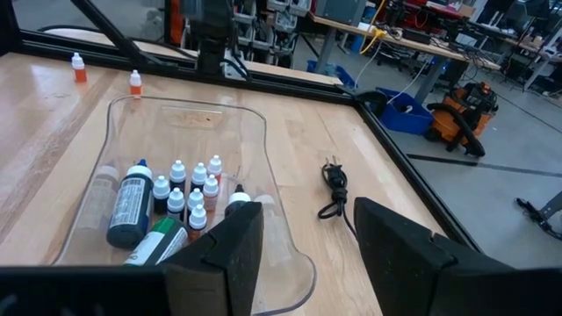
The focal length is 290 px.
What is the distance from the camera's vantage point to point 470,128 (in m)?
2.520

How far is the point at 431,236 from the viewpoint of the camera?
72 millimetres

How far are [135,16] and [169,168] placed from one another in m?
2.847

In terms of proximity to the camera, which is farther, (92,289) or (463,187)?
(463,187)

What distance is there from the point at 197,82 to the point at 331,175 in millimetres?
360

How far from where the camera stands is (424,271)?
0.063 m

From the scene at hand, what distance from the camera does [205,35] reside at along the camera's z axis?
1.837 feet

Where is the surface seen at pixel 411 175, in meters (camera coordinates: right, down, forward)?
(0.231, 0.025, 0.505)

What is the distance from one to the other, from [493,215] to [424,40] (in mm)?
1555

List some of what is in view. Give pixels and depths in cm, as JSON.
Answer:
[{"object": "larger dark bottle", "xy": [130, 209], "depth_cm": 27.9}]

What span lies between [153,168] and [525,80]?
6300 millimetres

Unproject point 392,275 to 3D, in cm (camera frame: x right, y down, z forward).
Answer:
(3.0, 3.1, 7.7)

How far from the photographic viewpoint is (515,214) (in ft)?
6.738

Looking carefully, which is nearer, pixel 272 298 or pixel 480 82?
pixel 272 298

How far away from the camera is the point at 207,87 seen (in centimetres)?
59.3

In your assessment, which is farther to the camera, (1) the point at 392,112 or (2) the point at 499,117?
(2) the point at 499,117

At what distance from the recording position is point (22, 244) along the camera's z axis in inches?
10.12

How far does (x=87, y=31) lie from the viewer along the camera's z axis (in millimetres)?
637
